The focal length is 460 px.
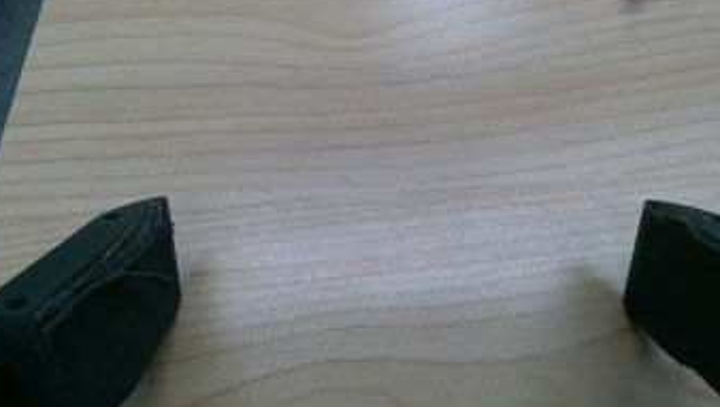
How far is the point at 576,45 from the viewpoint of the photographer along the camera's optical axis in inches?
4.94

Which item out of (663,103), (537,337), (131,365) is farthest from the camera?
(663,103)

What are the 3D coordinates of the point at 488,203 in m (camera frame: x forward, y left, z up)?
(0.106, -0.029, 0.000)

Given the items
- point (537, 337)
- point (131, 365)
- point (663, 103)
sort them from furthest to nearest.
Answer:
point (663, 103), point (537, 337), point (131, 365)

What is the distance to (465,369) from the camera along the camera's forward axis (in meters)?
0.09

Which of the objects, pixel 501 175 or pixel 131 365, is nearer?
pixel 131 365

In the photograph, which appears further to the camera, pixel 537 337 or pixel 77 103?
pixel 77 103

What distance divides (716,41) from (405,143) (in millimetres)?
92

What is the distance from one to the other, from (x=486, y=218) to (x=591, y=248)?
0.02 metres

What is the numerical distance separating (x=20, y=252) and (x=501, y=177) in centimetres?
11.0

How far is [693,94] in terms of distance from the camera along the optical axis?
11.9cm

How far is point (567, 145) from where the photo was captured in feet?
0.37

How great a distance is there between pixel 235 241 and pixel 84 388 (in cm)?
4.5

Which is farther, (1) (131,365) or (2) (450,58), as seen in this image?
(2) (450,58)

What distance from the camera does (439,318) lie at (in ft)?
0.31

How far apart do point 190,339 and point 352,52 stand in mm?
82

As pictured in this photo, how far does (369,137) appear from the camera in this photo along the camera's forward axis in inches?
4.45

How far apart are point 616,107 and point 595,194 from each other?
0.087 feet

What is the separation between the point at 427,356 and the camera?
0.09 metres

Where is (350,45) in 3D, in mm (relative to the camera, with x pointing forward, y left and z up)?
(125, 3, 43)

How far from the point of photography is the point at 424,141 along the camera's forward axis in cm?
11.2

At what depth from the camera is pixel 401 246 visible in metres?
0.10

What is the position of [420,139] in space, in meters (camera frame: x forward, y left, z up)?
(0.113, -0.015, 0.015)
